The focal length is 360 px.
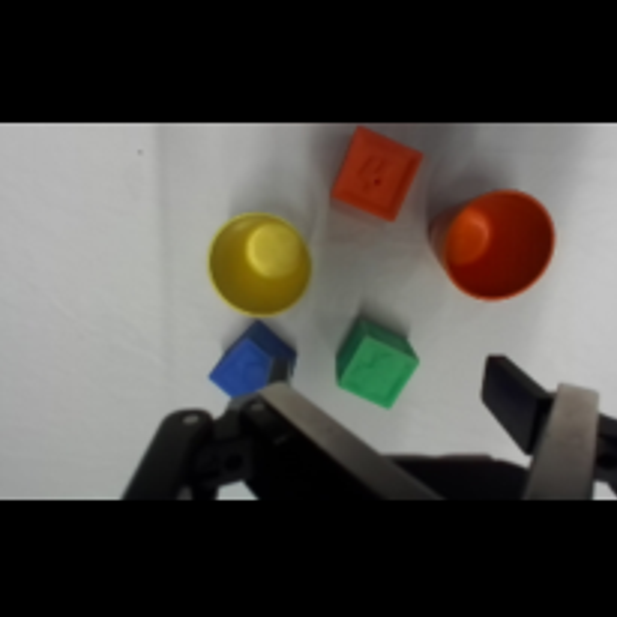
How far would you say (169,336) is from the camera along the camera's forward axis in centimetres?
37.7

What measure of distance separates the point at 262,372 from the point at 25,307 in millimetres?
258

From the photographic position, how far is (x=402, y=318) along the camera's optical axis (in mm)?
359

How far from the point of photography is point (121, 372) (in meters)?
0.39

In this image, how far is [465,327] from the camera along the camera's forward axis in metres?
0.36

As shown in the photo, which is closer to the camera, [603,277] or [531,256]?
[531,256]

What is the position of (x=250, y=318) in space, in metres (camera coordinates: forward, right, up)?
(0.367, -0.059, -0.011)

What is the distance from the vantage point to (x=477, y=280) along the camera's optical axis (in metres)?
0.31

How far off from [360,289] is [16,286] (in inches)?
13.55

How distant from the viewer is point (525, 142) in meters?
0.31

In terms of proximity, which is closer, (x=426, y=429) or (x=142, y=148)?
(x=142, y=148)

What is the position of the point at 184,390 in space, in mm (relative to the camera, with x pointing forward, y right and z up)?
(394, -135, -90)

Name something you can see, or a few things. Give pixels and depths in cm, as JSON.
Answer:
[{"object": "green block", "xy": [375, 360], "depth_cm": 31.9}, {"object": "blue block", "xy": [250, 363], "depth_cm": 32.7}, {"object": "white table", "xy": [85, 247], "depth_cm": 35.5}, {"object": "orange cup", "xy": [498, 244], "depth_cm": 32.1}, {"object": "red-orange block", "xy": [375, 175], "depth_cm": 27.9}]

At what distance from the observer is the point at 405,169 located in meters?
0.28

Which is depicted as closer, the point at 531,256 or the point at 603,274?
the point at 531,256

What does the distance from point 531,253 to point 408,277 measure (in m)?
0.10

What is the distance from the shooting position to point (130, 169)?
333 mm

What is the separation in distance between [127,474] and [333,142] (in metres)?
0.43
